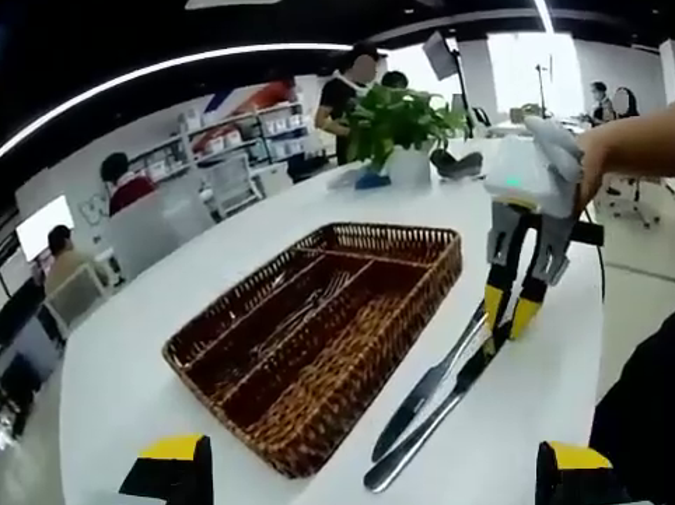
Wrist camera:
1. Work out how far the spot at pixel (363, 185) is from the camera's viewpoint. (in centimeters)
94.8 centimeters
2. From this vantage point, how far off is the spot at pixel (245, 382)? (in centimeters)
23.6 centimeters
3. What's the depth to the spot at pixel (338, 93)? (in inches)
58.5 inches
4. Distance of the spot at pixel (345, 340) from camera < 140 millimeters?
no
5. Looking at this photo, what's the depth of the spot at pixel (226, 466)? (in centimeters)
20.2 centimeters
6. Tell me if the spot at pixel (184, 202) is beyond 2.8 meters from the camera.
no
